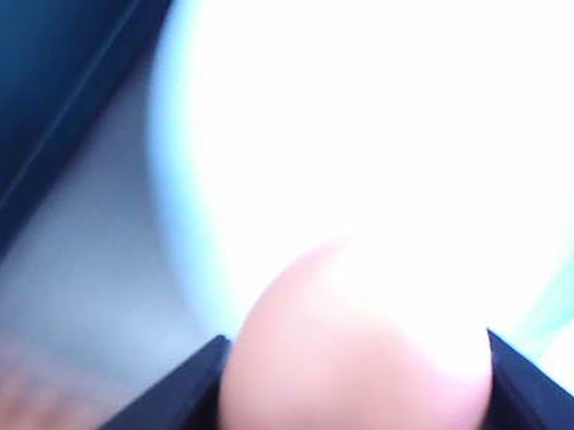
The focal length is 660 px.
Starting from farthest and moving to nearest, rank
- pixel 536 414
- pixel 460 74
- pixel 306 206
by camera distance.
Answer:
1. pixel 460 74
2. pixel 306 206
3. pixel 536 414

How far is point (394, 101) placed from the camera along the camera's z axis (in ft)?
0.87

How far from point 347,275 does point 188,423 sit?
3.0 cm

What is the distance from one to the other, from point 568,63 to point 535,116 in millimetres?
43

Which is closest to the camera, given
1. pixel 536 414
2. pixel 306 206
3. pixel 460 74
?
pixel 536 414

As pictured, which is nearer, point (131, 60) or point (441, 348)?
point (441, 348)

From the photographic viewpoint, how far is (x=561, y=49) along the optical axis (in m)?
0.30

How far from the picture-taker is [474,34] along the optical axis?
0.28 metres

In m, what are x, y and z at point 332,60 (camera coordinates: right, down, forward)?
(0.018, -0.061, 0.263)

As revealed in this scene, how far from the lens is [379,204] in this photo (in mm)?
254

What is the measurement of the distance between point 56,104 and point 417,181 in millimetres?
147

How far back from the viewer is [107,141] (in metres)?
0.28

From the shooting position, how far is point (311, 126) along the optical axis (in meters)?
0.26

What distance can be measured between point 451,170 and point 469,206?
0.055 feet

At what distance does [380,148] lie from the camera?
0.849 ft

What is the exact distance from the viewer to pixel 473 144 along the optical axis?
10.73 inches

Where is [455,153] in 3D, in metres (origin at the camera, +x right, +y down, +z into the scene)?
(0.069, -0.025, 0.269)

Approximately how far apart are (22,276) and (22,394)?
0.139 feet

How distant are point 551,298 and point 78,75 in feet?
0.73

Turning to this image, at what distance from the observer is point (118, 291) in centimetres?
27.3

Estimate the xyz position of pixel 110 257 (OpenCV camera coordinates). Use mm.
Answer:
(-69, 17, 274)

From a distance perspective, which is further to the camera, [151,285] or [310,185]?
[151,285]

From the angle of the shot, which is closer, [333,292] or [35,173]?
[333,292]
